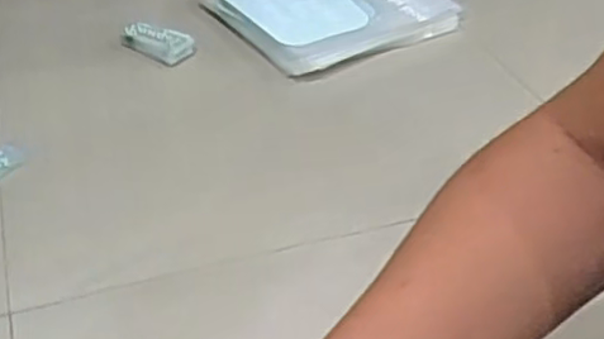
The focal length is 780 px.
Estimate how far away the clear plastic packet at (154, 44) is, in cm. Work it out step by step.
Opposite edges: (123, 29), (192, 55)
Actual size ≈ 9.5 cm
Size in the image = √((192 - 123)² + (55 - 29)²) = 74 px
Depth = focal length × actual size / size in the image = 780 × 9.5 / 74 = 100.1 cm
